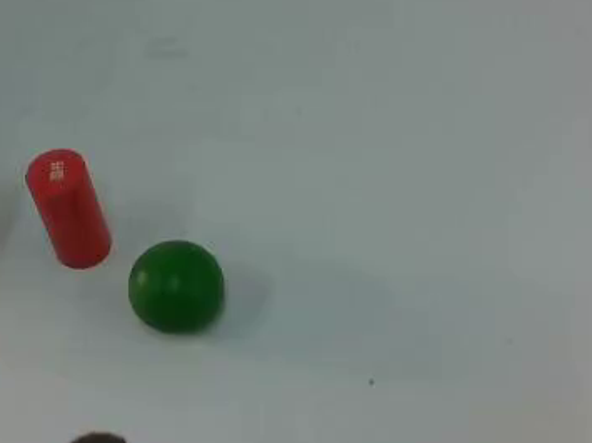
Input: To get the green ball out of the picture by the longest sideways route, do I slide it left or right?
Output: Right
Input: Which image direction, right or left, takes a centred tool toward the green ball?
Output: Left
